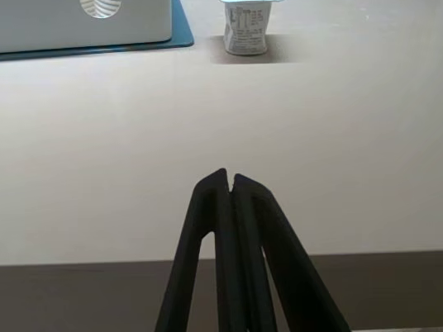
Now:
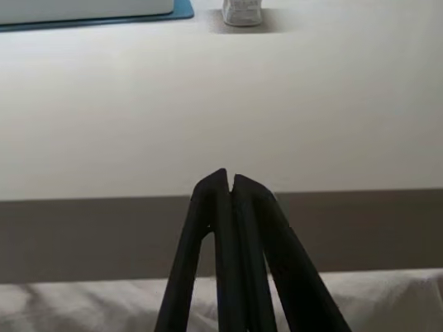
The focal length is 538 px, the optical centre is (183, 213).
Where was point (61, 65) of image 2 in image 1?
[50, 101]
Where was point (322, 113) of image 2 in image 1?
[335, 157]
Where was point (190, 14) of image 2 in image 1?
[189, 42]
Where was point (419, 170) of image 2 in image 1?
out of view
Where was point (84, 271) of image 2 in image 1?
out of view
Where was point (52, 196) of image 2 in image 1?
[36, 259]
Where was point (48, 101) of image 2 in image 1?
[35, 143]
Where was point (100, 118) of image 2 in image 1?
[91, 163]
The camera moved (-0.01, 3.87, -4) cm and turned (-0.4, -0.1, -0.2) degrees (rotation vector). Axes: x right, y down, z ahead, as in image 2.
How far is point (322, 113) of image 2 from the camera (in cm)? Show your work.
Match in image 1: (335, 157)
Lens distortion: small
Without the rotation = (335, 157) rotated by (0.4, 0.1, 0.2) degrees = (336, 154)
Parallax in y = 154 - 113 = 41 px
Pixels from centre = 154 - 213 = -59 px
Depth = (focal length * move down - pixels from centre * move ahead) / parallax = (538 * 3.87 - (-59) * (-4)) / 41 = (2082.06 - 236) / 41 = 1846.06 / 41 = 45.0 cm
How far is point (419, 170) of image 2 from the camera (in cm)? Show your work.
Match in image 1: out of view, so can't triangulate
Depth by eye ~ 40.1 cm
